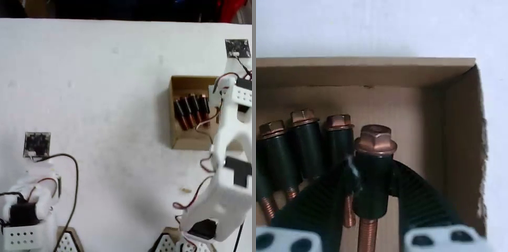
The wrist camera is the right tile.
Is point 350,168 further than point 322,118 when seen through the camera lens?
No

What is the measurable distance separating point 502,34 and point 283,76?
0.169m

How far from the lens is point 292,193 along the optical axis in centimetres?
16.7

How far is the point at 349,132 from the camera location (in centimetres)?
16.5

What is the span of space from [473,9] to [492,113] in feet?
0.274

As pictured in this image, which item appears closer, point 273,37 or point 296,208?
point 296,208

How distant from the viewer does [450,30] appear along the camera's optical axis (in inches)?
7.39

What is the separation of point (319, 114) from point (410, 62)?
83 mm

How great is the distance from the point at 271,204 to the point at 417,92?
0.137m

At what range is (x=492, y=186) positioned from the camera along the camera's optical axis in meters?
0.189

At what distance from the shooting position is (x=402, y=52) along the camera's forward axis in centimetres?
18.5

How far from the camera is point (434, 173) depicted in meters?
0.190

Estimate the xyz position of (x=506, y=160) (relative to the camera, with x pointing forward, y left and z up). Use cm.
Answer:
(19.0, -9.9, -2.8)

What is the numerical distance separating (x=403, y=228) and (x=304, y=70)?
0.343 ft

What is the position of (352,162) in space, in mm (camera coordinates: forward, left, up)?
(125, 16, -19)

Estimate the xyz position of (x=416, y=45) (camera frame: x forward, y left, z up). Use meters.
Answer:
(0.186, -0.027, 0.064)

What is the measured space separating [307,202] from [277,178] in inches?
3.20

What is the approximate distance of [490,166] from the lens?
7.42 inches

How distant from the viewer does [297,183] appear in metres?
0.169

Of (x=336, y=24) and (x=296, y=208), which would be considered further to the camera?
(x=336, y=24)

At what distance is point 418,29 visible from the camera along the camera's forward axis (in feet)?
0.608
